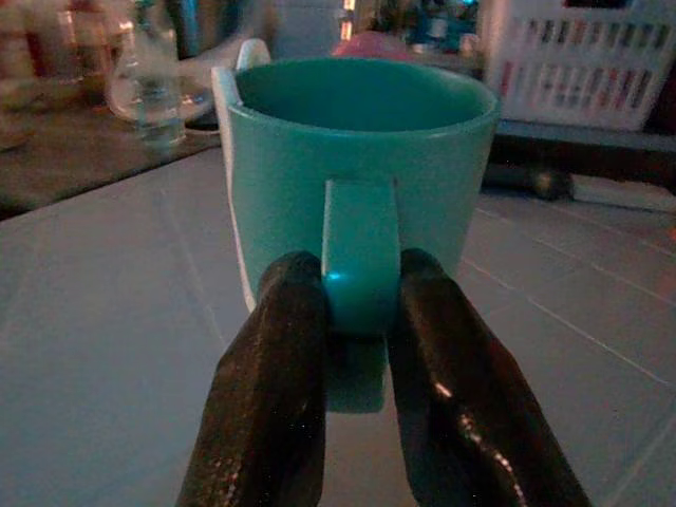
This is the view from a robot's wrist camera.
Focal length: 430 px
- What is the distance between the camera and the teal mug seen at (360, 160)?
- ~3.7 inches
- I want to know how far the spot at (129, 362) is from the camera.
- ~8.1 inches
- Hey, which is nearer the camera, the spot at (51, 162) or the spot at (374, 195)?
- The spot at (374, 195)
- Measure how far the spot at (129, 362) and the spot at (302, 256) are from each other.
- ~6.1 inches
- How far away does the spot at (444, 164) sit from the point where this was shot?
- ~4.0 inches
